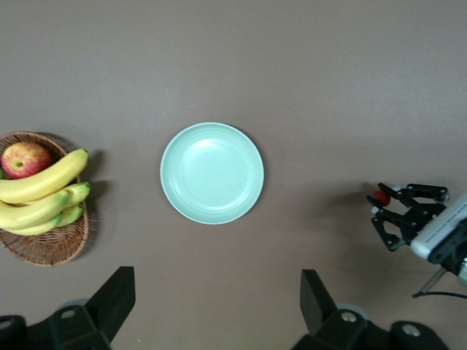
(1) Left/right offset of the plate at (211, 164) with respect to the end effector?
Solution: left by 3.7 cm
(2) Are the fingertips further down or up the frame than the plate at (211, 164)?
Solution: down
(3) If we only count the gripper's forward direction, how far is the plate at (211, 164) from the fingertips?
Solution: ~40.0 cm
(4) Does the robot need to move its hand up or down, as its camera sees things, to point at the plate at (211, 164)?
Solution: up
